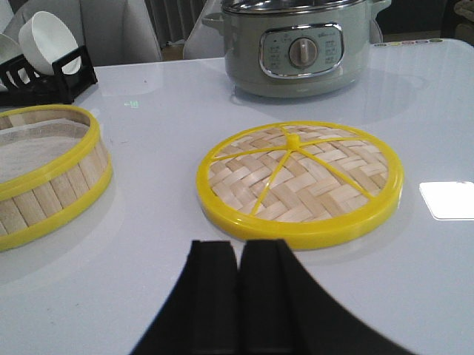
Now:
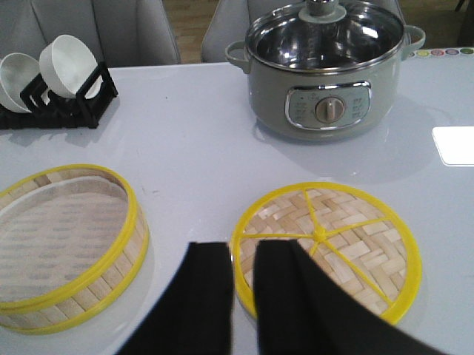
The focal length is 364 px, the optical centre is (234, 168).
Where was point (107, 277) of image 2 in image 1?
[58, 189]
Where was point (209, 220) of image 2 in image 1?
[179, 160]
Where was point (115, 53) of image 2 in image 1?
[100, 61]
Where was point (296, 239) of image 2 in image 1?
[269, 152]
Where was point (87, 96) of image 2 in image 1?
[64, 70]
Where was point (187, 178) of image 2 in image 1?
[159, 132]
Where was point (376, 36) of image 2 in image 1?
out of view
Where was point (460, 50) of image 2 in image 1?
[429, 40]
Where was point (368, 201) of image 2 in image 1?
[345, 129]
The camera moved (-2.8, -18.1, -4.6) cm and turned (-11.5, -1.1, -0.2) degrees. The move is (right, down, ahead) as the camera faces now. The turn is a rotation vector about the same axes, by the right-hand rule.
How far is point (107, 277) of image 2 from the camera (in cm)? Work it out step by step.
Same point in image 1: (58, 189)
Lens distortion: small
With the camera's turn undone = (58, 189) rotated by (11.5, 1.1, 0.2) degrees = (65, 115)
Parallax in y = 115 - 277 = -162 px
Pixels from centre = 115 - 168 = -53 px
Depth = (focal length * move down - pixels from centre * move ahead) / parallax = (364 * (-18.1) - (-53) * (-4.6)) / (-162) = (-6588.4 - 243.8) / (-162) = -6832.2 / (-162) = 42.2 cm
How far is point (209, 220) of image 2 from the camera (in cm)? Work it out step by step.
Same point in image 1: (179, 160)
Lens distortion: small
With the camera's turn undone = (179, 160) rotated by (11.5, 1.1, 0.2) degrees = (185, 86)
Parallax in y = 86 - 220 = -134 px
Pixels from centre = 86 - 168 = -82 px
Depth = (focal length * move down - pixels from centre * move ahead) / parallax = (364 * (-18.1) - (-82) * (-4.6)) / (-134) = (-6588.4 - 377.2) / (-134) = -6965.6 / (-134) = 52.0 cm
